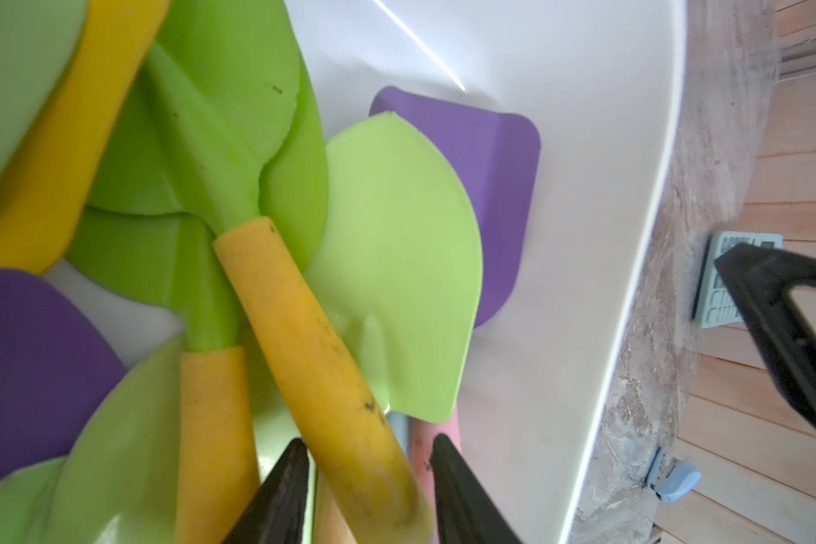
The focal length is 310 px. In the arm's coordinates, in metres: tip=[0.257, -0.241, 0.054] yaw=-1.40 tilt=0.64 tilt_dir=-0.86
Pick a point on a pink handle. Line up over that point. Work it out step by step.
Pink handle: pixel (421, 430)
Spot straight below the gripper: (370, 449)
Error right in the picture: about 0.026 m
Error up in the picture: about -0.007 m (as if seen from straight overhead; perspective puts the point's pixel above the landing spot)
Picture right, in the arm's axes = (cos(yaw), sin(yaw)) = (cos(-1.40), sin(-1.40)) = (0.170, -0.985)
Picture up, in the arm's axes = (-sin(yaw), cos(yaw)) = (0.985, 0.170)
Move = error right * picture right + error up * picture up = 0.026 * (0.170, -0.985) + (-0.007) * (0.985, 0.170) = (-0.002, -0.027) m
Target = tip + move = (0.257, -0.241) + (-0.002, -0.027) = (0.255, -0.268) m
Distance to move = sqrt((-0.002)^2 + (-0.027)^2) = 0.027 m
Lined up already (within 0.02 m)? 0.027 >= 0.02, so no
